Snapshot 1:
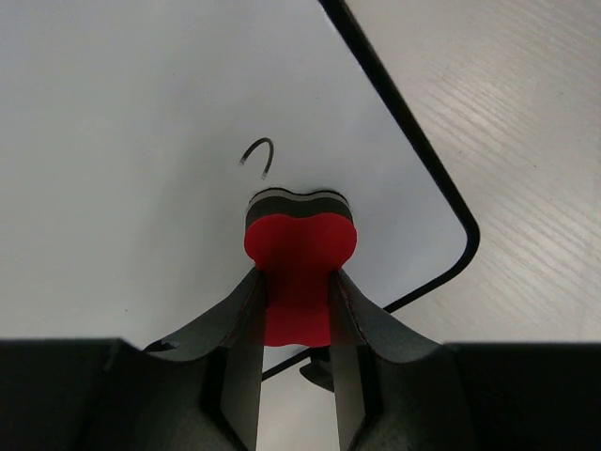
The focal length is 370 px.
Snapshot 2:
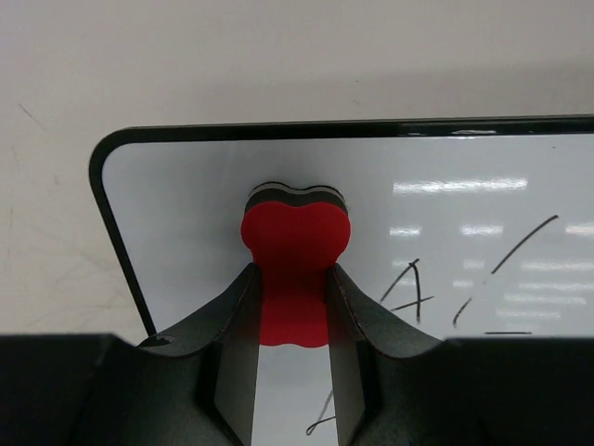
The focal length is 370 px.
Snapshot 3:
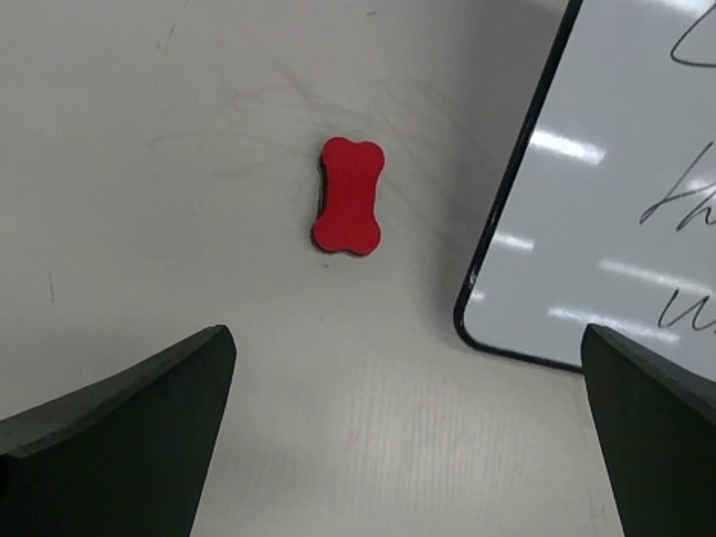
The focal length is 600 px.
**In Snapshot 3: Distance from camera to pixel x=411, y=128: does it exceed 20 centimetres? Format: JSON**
{"value": true}

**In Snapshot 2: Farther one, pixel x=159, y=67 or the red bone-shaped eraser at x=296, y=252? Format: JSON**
{"value": "pixel x=159, y=67"}

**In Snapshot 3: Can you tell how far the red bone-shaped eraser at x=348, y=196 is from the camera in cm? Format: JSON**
{"value_cm": 36.8}

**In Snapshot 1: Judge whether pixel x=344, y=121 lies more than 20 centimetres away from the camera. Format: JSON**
{"value": false}

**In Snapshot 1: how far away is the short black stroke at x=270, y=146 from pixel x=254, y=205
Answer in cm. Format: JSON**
{"value_cm": 2.2}

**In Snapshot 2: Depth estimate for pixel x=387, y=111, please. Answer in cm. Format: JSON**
{"value_cm": 30.5}

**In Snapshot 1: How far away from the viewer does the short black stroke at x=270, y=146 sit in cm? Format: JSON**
{"value_cm": 11.7}

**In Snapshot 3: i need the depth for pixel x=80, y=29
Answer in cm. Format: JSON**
{"value_cm": 37.6}

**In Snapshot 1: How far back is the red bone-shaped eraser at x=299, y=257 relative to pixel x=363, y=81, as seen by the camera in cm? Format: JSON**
{"value_cm": 2.2}

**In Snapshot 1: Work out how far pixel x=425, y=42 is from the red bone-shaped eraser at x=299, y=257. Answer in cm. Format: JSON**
{"value_cm": 13.0}

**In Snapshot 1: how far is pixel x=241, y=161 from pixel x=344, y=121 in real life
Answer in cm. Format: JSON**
{"value_cm": 3.5}

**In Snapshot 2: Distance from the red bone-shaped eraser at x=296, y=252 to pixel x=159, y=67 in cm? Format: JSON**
{"value_cm": 28.7}

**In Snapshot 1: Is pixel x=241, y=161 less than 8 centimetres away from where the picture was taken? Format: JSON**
{"value": false}

